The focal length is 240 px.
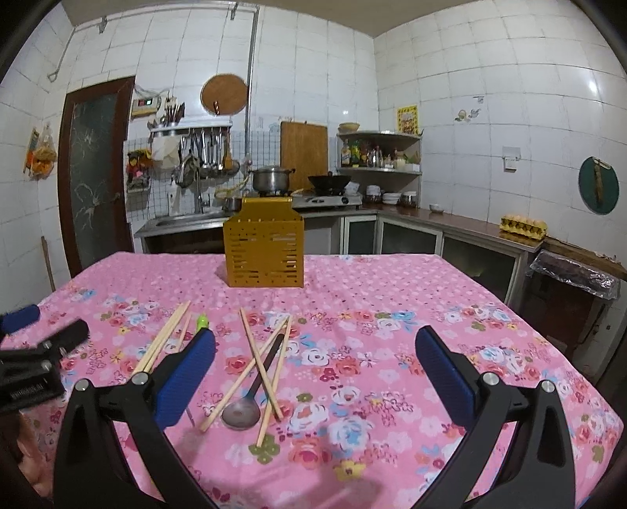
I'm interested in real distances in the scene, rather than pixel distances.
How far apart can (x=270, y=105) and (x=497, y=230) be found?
5.990 ft

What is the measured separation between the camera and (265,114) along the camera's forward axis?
1.621 meters

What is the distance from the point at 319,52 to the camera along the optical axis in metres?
1.632

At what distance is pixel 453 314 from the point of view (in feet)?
1.186

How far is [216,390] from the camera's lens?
21.4 cm

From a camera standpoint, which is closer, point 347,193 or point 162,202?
point 162,202

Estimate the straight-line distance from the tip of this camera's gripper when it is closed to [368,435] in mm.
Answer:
138

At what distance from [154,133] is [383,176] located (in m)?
1.978

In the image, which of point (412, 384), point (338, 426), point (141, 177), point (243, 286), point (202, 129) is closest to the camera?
point (338, 426)

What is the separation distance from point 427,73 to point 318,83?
99.5 centimetres

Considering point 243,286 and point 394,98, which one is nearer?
point 243,286

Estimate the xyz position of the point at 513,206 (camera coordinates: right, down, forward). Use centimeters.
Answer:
(136.0, -34.9, 120.1)

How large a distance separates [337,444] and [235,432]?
9.2cm

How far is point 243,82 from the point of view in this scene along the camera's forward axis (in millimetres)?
1424

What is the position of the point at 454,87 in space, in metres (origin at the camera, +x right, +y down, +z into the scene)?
(1.131, -1.366, 1.329)

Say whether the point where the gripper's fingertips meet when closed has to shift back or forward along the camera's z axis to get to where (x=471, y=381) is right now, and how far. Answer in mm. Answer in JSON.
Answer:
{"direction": "back", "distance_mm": 68}

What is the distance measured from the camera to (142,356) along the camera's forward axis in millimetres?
241

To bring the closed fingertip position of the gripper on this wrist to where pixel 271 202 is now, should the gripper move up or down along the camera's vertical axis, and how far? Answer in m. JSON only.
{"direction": "up", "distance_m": 0.151}

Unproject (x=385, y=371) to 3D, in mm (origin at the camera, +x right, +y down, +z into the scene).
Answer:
(84, 134, 251)

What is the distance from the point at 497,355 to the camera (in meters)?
0.247

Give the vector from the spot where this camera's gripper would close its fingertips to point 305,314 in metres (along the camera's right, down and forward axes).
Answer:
(-0.015, 0.053, 0.245)

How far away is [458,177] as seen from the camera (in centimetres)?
155.5

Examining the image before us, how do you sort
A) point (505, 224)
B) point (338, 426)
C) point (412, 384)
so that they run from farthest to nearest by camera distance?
1. point (505, 224)
2. point (412, 384)
3. point (338, 426)

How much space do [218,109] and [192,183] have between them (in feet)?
1.919

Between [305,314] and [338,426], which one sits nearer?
[338,426]

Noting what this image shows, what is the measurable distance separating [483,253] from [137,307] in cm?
140.5

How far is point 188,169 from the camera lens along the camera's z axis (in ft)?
4.293
